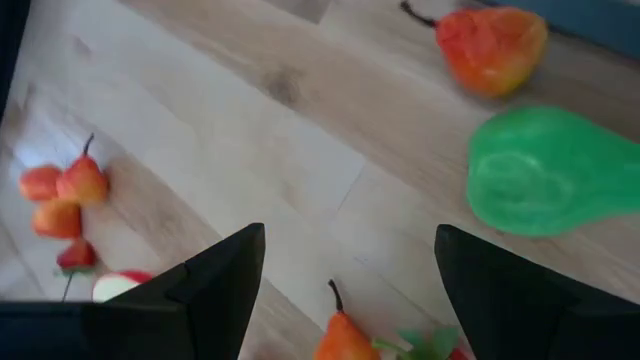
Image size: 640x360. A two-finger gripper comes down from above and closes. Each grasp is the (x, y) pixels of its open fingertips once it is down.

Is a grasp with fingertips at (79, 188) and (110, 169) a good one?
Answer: Yes

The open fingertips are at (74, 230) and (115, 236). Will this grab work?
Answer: No

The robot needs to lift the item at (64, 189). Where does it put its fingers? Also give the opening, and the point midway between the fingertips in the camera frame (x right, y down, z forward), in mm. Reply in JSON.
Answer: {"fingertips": [[92, 222], [96, 135]], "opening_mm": 66, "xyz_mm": [-172, -1, 244]}

